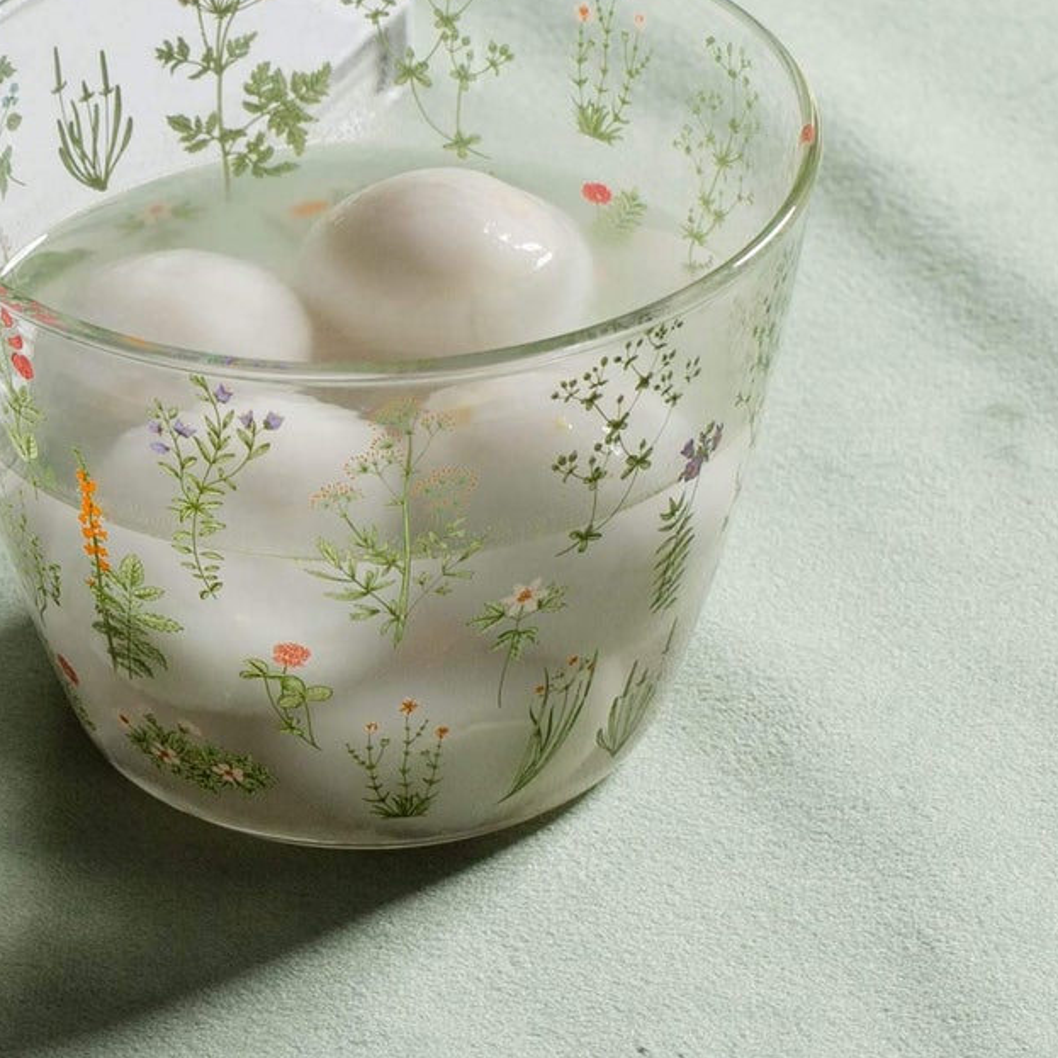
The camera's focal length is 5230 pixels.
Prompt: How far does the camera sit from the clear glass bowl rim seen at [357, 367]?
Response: Roughly 27.4in

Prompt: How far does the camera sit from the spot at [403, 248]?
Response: Roughly 29.8in

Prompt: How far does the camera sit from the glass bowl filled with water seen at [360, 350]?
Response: Roughly 29.8in

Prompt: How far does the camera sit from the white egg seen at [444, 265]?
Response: Roughly 29.6in

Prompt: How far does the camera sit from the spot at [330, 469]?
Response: Roughly 28.1in

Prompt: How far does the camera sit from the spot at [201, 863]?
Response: Roughly 30.4in

